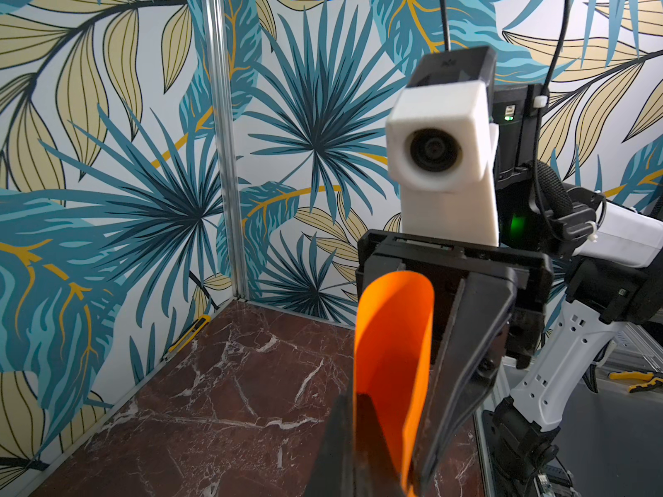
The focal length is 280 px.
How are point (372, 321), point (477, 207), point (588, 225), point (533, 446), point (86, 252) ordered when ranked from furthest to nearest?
point (86, 252), point (533, 446), point (588, 225), point (477, 207), point (372, 321)

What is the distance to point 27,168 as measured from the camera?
1.415 feet

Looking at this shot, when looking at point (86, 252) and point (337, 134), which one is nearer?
point (86, 252)

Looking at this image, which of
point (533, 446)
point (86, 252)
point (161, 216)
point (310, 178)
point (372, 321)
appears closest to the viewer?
point (372, 321)

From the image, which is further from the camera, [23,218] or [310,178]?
[310,178]

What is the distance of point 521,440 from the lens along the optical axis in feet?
1.410

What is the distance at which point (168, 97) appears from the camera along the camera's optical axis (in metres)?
0.622

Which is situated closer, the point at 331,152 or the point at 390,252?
the point at 390,252

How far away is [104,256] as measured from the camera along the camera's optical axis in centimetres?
55.5

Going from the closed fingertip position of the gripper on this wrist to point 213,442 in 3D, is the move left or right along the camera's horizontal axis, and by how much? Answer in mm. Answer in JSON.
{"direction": "left", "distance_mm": 225}

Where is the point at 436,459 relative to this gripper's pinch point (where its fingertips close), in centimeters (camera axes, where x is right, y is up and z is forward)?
(3.0, -2.0, 0.0)

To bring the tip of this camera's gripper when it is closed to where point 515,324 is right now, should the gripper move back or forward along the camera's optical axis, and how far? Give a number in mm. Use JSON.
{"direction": "forward", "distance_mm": 36}

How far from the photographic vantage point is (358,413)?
0.264ft

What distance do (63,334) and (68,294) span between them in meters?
0.066

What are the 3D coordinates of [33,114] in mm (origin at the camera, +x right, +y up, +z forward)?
(-424, 180, 428)

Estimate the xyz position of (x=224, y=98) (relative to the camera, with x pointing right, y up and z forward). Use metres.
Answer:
(-0.270, 0.360, 0.733)

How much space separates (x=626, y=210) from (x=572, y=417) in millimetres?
547

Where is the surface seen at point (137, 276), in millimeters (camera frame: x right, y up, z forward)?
(-412, -56, 627)

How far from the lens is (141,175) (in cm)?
59.8

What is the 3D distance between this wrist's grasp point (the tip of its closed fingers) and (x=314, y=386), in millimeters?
607

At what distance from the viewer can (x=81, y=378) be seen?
55.1cm

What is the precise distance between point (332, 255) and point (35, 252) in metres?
0.587

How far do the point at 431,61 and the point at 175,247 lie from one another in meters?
0.737

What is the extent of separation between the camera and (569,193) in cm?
21.5

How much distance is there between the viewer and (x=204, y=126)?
0.725 m

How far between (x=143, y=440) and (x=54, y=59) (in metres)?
0.605

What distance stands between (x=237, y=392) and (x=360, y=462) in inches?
25.74
